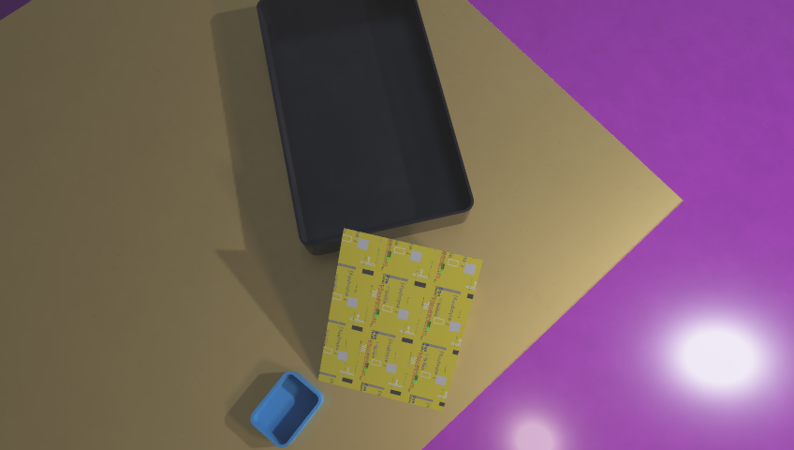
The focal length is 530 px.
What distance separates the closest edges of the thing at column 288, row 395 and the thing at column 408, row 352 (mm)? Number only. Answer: 7
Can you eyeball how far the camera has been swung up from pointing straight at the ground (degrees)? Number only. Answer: 16
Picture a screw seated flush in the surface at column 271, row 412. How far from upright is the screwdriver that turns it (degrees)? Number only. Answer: 0
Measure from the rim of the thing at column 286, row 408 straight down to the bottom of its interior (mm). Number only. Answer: 19
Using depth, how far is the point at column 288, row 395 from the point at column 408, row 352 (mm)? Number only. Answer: 143
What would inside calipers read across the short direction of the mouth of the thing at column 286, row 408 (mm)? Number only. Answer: 45
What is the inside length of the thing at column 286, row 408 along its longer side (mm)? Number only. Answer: 62
